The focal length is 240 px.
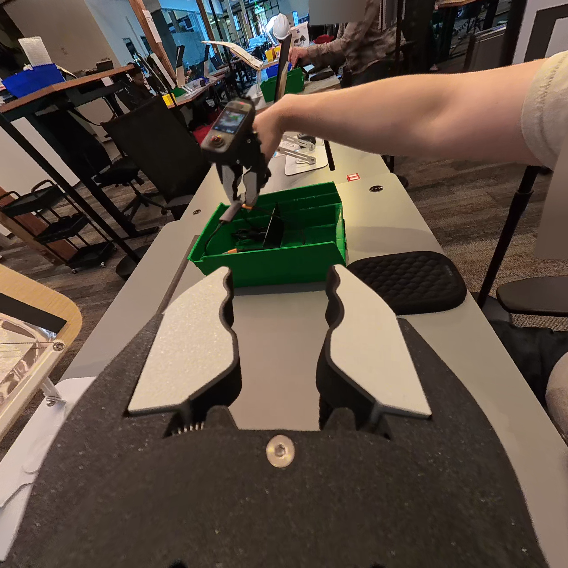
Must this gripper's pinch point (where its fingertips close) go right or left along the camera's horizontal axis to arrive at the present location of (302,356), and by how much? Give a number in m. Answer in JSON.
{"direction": "right", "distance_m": 0.030}

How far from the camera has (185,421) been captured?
63mm

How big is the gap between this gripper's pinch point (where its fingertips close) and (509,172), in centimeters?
228.9

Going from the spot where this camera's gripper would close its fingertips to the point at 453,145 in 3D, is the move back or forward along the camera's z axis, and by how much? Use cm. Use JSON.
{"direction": "forward", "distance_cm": 17.1}

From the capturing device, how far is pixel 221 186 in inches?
40.12

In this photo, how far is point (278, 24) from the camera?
114.06 inches

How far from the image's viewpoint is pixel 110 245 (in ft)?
7.61

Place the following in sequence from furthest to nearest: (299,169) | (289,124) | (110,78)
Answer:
(110,78)
(299,169)
(289,124)

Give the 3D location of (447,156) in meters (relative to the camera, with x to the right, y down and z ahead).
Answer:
(0.231, -0.179, 0.336)

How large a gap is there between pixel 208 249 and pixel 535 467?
22.25 inches

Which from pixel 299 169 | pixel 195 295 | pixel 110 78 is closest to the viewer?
pixel 195 295

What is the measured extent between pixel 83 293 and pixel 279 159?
80.32 inches

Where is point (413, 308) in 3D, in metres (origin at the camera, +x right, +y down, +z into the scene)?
(0.200, 0.037, 0.369)

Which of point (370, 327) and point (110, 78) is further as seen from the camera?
point (110, 78)

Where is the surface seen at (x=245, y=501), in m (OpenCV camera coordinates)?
(-0.007, 0.039, 0.043)

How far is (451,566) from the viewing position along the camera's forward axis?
0.120 feet

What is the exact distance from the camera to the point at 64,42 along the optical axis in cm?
458.6

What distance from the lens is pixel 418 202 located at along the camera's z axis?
5.513 feet

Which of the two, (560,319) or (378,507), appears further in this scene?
(560,319)

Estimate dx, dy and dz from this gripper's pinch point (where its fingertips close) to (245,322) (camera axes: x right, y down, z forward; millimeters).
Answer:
(-72, 81, 307)

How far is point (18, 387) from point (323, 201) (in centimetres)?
58.1

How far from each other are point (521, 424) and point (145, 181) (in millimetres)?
4663

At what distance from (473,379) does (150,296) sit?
63.3 centimetres

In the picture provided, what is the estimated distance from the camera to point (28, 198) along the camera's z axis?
6.094 feet

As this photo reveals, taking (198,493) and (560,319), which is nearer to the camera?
(198,493)

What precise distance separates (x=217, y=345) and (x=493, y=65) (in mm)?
4723

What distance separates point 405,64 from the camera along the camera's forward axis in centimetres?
176.7
